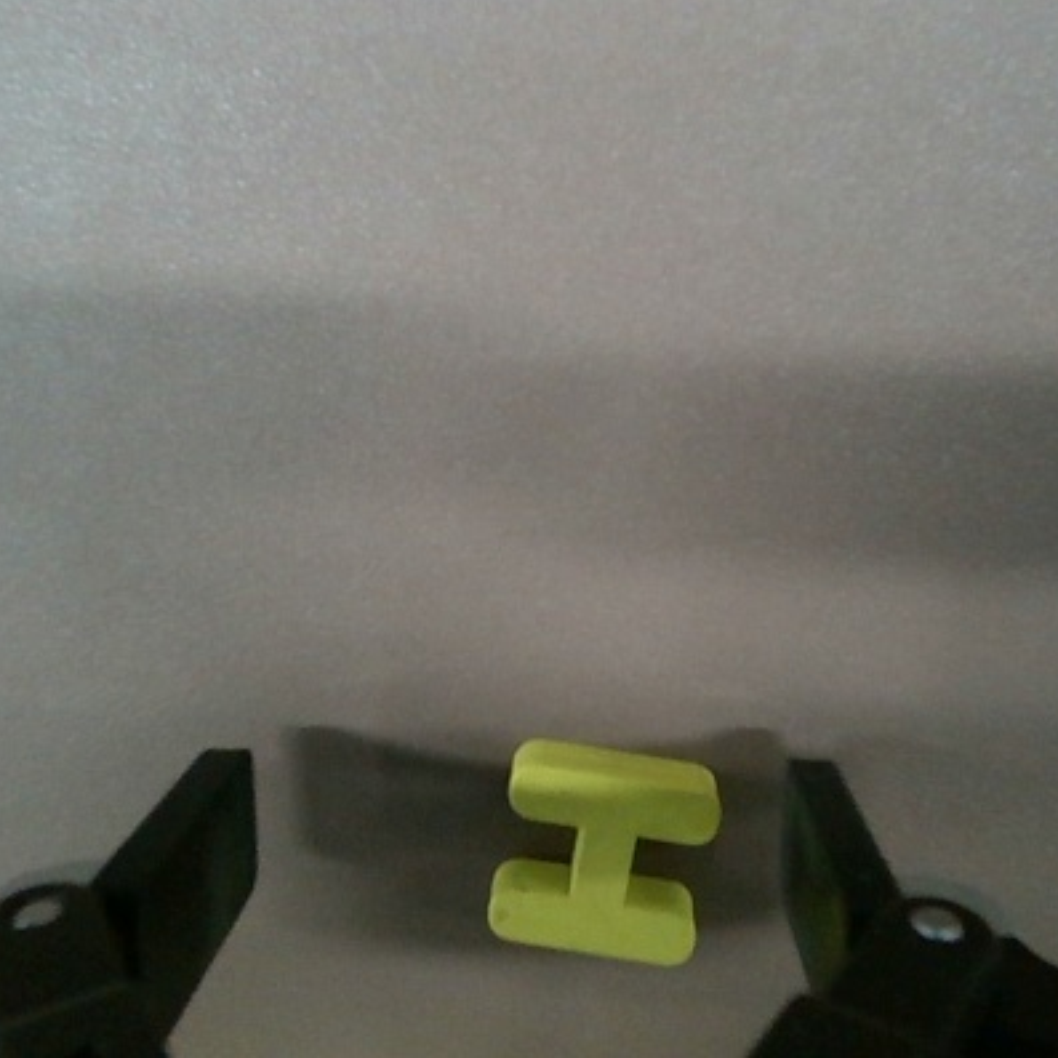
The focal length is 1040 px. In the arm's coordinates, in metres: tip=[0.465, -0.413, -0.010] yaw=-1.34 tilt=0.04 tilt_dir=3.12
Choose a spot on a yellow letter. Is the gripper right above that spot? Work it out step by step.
Yellow letter: at (603, 851)
Where the gripper would land: (519, 820)
Offset right in the image ≈ 0.014 m
Offset up in the image ≈ 0.001 m
Image right, in the arm's axes = (cos(yaw), sin(yaw)) = (cos(-1.34), sin(-1.34)) = (0.229, -0.973)
Image up, in the arm's axes = (-sin(yaw), cos(yaw)) = (0.973, 0.229)
Move = offset right × image right + offset up × image up = 0.014 × (0.229, -0.973) + 0.001 × (0.973, 0.229) = (0.004, -0.013) m
Goal = tip + move = (0.465, -0.413) + (0.004, -0.013) = (0.469, -0.426) m
Distance to move = √(0.004² + (-0.013)²) = 0.014 m
Lined up (within 0.02 m)? 0.014 < 0.02, so yes
